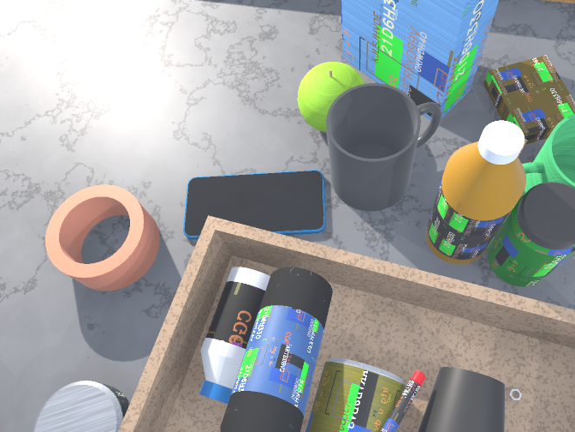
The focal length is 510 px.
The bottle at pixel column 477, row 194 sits 39.8 cm from the camera.
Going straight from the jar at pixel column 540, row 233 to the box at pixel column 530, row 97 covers 22.6 cm.
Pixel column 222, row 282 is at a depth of 54.3 cm.
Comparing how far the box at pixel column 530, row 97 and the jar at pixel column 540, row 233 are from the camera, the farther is the box.
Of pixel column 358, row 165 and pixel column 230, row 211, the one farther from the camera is pixel column 230, row 211.
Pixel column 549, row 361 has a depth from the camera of 47.0 cm.
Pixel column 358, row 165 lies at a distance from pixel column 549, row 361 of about 25.7 cm.
